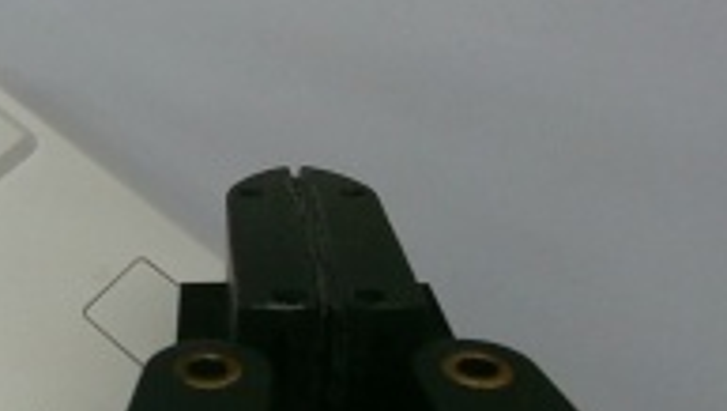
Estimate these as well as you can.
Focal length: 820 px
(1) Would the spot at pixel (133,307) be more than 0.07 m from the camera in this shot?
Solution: yes
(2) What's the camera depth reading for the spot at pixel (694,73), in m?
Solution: 0.212 m
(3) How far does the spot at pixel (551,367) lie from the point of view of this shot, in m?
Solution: 0.161 m
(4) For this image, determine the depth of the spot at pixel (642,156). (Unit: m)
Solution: 0.194 m
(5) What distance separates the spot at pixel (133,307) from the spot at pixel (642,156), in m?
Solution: 0.122 m
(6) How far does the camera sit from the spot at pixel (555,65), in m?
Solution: 0.205 m
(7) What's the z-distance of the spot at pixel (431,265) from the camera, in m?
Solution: 0.168 m
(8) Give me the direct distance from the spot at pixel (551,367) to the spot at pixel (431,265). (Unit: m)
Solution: 0.029 m
